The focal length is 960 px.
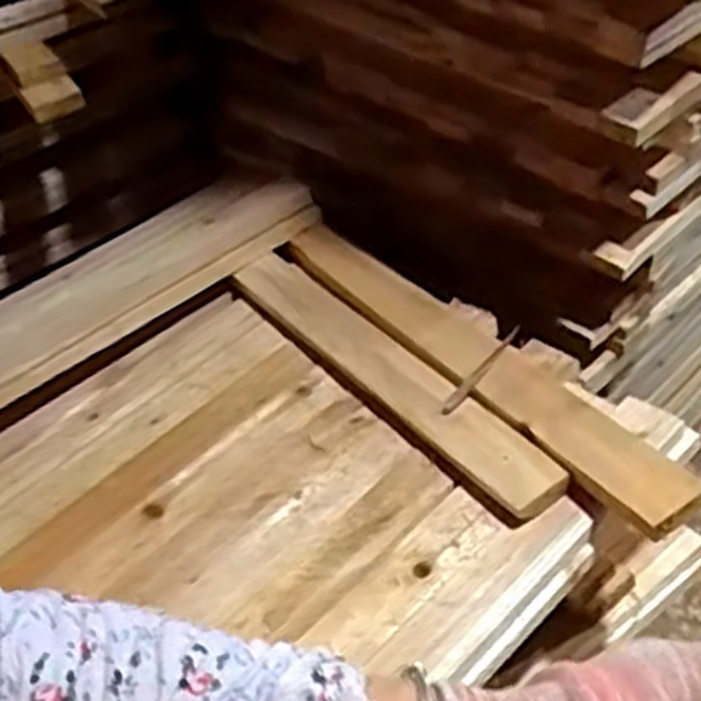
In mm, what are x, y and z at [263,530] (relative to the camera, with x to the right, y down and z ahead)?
(-52, 108, 580)

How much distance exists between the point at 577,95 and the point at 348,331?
23.3cm

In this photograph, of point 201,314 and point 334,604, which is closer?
point 334,604

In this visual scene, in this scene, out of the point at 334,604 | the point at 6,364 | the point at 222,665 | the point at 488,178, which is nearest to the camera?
the point at 222,665

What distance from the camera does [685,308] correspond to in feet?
2.859

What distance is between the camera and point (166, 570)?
1.888 ft

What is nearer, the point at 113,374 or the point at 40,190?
the point at 113,374

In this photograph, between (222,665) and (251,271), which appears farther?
(251,271)

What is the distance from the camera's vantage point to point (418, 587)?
52.3 cm

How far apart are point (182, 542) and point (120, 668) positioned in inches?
9.29

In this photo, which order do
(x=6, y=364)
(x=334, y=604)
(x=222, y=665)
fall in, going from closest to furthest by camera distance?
(x=222, y=665) < (x=334, y=604) < (x=6, y=364)

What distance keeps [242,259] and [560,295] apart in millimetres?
266

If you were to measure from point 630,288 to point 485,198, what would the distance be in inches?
5.28

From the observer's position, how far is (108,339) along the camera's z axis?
0.719 meters

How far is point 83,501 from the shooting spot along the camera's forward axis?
24.95 inches

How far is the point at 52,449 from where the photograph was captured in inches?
26.67

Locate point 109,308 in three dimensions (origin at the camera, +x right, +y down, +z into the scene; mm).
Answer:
(-174, -30, 713)

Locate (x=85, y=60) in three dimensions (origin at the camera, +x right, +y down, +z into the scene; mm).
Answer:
(-220, -241, 828)

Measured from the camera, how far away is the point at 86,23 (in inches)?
30.97

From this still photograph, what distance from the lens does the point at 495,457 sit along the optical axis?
0.557 meters

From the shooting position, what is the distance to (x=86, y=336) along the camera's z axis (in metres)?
0.703

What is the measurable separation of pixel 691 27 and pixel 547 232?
193mm

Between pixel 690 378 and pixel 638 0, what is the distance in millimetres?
581
